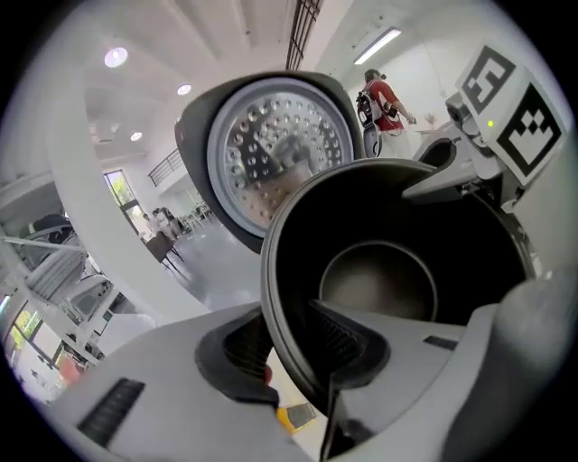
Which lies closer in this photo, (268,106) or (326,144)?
(268,106)

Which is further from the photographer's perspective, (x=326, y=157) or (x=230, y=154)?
(x=326, y=157)

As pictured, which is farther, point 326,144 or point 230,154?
point 326,144

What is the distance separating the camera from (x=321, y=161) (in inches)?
7.80

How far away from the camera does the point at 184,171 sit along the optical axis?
4.804 m

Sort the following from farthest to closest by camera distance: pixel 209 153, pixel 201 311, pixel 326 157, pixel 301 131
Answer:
1. pixel 201 311
2. pixel 326 157
3. pixel 301 131
4. pixel 209 153

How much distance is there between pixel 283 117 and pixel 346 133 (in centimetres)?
12.1

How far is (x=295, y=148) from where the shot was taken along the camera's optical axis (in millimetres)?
170

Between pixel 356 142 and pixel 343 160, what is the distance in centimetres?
4.3

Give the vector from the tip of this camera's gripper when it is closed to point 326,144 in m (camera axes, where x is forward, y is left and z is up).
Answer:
(0.079, -0.049, 0.189)

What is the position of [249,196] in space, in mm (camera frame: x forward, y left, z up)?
(171, 53, 45)

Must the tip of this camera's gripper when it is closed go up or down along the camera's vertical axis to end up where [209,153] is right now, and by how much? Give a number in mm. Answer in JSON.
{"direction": "up", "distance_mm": 137}

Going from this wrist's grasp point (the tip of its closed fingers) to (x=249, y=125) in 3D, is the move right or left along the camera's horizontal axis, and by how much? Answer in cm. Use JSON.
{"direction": "left", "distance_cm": 5.4}

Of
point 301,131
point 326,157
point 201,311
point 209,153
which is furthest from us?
point 201,311

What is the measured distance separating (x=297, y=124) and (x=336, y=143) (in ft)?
0.263

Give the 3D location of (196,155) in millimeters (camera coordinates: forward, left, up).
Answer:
(114, 97, 78)

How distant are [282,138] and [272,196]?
7.8cm

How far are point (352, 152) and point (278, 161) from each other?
0.148m

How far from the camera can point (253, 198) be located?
6.86 inches

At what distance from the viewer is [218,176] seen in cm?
14.0

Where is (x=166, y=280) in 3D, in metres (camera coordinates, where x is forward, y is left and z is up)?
(0.670, 0.798, -0.319)

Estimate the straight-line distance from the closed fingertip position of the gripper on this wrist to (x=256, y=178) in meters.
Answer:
0.142

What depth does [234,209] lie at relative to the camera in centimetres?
16.3

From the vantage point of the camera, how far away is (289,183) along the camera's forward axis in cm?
18.8

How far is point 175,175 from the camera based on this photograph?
478.7cm

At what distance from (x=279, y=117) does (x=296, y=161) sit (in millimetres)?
63

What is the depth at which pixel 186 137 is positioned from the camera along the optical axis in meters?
0.101
